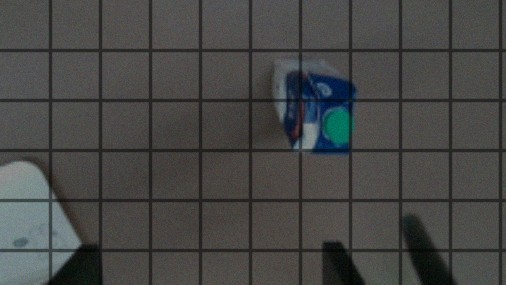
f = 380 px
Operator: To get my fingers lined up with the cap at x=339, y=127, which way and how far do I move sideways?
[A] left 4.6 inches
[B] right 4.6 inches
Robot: B
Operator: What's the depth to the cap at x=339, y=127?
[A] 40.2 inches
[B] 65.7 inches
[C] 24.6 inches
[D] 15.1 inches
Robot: D
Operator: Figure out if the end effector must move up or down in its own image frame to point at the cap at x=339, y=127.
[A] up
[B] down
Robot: A
